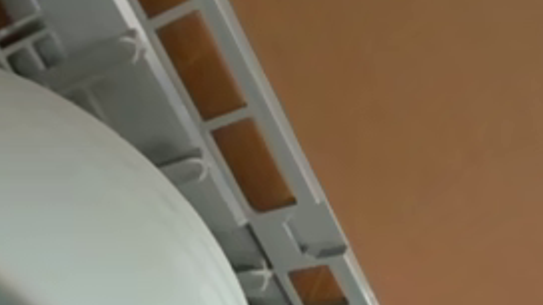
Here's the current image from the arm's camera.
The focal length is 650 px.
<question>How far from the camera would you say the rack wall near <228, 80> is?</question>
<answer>about 29.2 centimetres</answer>
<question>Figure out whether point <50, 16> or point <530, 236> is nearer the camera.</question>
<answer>point <50, 16></answer>
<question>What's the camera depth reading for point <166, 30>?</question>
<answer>about 28.9 centimetres</answer>
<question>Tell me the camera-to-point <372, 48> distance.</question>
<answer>about 40.4 centimetres</answer>
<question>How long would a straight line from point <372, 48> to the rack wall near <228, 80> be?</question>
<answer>about 14.2 centimetres</answer>
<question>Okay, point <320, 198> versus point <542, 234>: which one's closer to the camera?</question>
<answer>point <320, 198></answer>
